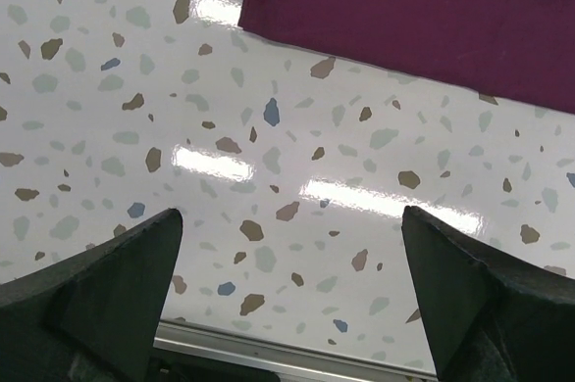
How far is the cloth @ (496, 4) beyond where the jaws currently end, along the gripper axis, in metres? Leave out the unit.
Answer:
0.193
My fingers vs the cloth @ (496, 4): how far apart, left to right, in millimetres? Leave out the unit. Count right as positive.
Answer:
+148
